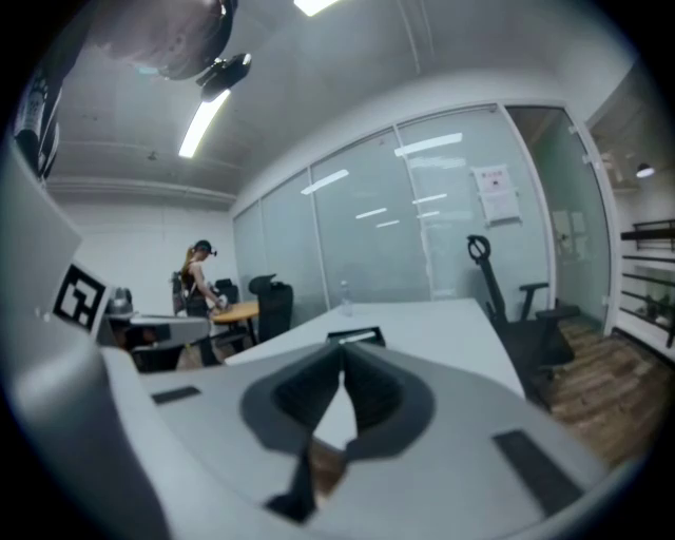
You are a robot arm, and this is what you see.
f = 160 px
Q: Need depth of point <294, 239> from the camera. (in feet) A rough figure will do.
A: 7 ft
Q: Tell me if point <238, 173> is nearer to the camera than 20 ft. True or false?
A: true
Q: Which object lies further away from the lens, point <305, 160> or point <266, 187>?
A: point <266, 187>
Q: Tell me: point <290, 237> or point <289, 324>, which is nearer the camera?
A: point <289, 324>
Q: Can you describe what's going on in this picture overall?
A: This is a wide, fisheye view of an office-like room with a white table, dark office chairs and a long wall of frosted glass panels. In the background, someone with a ponytail and dark headgear is standing at a table with a wooden-coloured top. The grey and black parts of a gripper fill the foreground.
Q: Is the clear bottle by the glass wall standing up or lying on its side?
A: Standing upright
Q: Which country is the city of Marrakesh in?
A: Morocco
